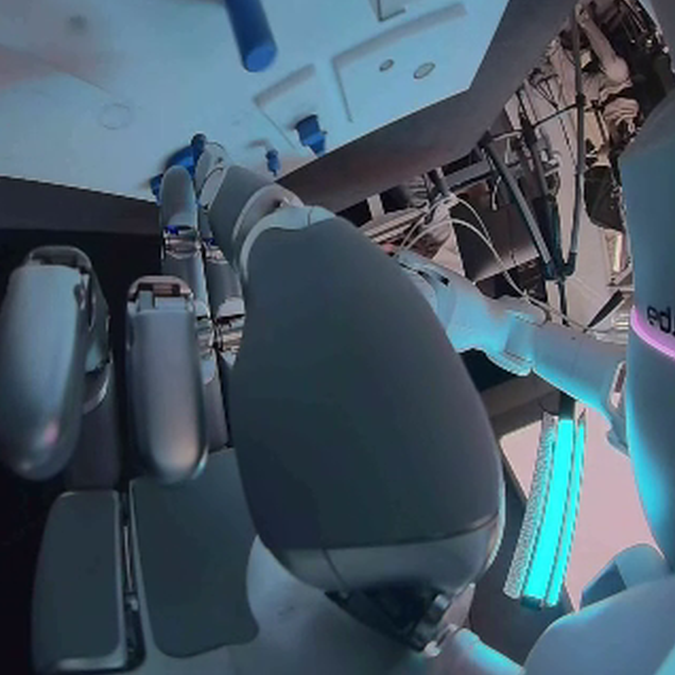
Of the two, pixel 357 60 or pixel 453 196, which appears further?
pixel 453 196

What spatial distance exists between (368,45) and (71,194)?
273 millimetres

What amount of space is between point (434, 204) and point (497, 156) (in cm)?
87.1

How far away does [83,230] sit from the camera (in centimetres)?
23.0

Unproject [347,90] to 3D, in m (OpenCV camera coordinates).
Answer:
(0.016, -0.168, 0.209)

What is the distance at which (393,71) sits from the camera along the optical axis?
0.663 feet

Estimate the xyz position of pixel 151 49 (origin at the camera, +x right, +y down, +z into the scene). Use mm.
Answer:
(-91, -117, 92)

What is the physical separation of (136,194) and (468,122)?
515 mm

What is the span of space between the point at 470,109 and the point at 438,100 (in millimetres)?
110

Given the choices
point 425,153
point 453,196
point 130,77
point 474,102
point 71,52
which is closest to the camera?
point 71,52

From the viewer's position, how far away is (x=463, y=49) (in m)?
0.207

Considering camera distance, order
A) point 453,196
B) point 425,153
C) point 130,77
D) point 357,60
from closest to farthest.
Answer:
point 130,77 → point 357,60 → point 425,153 → point 453,196

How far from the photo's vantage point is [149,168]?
0.634ft

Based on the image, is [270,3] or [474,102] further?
[474,102]

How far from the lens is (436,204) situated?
143.2cm

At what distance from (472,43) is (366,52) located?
4.96 inches

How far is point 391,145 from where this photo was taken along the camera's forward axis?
0.408 meters

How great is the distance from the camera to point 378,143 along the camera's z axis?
38.0 centimetres

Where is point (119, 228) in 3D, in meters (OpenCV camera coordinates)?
(-0.269, -0.103, 0.274)

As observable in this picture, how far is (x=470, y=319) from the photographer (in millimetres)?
430

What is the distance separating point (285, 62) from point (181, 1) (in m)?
0.089

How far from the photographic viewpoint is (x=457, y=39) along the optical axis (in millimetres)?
185
